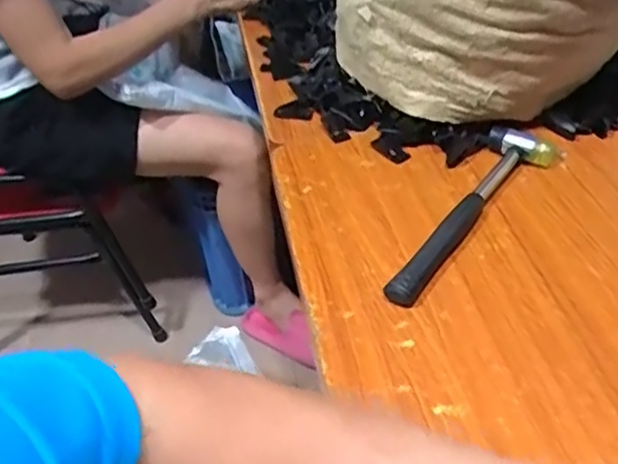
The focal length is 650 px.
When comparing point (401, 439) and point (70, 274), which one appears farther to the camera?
point (70, 274)

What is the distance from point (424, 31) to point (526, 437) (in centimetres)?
35.4

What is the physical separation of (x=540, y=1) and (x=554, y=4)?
0.042ft

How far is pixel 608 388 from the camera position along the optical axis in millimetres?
419

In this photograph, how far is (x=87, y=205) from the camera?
3.485ft

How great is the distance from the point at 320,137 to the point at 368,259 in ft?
0.620

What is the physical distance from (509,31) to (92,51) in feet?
1.952

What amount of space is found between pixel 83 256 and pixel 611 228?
2.944 feet

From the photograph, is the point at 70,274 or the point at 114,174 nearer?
the point at 114,174

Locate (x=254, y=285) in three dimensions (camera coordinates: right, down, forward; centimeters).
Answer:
(-10.8, 10.6, 128.9)

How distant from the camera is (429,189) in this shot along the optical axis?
58.9cm

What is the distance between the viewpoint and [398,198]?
0.584m

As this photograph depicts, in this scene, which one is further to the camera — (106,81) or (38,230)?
(38,230)

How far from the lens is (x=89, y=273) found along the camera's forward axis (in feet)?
3.883

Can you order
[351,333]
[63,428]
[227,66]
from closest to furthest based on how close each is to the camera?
[63,428]
[351,333]
[227,66]

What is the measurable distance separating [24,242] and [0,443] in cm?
96.5

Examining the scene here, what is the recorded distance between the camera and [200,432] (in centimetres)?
26.8

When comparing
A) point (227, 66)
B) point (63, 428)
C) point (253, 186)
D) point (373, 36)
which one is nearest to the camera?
point (63, 428)

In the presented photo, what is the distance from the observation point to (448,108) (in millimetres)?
608

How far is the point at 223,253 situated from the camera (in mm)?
1227

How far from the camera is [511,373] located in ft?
1.417

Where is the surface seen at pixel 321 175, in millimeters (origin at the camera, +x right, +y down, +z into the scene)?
(12, -54, 620)

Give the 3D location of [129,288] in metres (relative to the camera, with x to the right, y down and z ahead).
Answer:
(-0.337, 0.106, 1.224)
